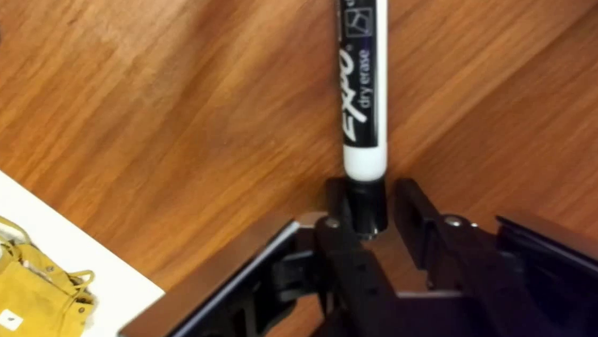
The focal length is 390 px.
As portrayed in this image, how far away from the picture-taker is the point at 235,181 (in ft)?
0.561

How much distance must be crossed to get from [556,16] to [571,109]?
0.038 metres

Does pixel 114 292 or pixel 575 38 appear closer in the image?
pixel 575 38

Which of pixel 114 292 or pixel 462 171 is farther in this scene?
pixel 114 292

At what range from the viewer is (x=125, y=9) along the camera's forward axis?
0.146 metres

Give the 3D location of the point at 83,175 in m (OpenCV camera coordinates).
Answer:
(-0.093, 0.003, 0.171)

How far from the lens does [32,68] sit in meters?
0.155

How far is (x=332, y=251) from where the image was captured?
10.9 cm

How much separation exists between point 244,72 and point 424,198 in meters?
0.084

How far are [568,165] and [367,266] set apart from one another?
0.122 m

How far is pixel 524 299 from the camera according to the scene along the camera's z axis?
8.4 centimetres

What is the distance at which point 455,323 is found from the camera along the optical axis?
8.5cm

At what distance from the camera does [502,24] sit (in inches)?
5.76

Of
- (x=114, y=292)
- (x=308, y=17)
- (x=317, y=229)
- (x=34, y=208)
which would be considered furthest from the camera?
(x=114, y=292)

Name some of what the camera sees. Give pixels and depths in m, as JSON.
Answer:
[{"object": "thick black-and-white marker pen", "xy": [365, 91], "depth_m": 0.142}]

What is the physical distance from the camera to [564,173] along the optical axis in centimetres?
16.7

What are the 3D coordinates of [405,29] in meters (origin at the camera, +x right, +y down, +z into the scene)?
(0.041, -0.053, 0.147)

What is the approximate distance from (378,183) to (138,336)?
0.105 metres
